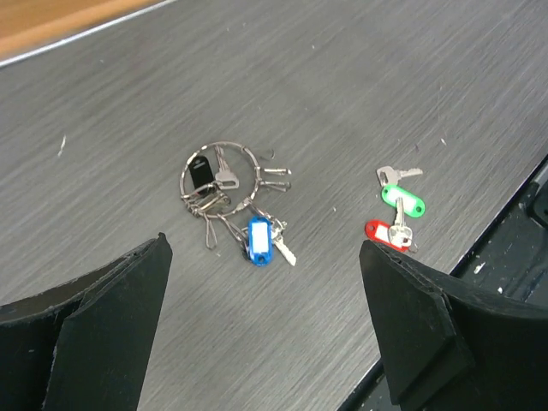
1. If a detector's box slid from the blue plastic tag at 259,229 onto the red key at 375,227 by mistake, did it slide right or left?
Right
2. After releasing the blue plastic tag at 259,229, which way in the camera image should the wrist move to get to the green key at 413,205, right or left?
Right
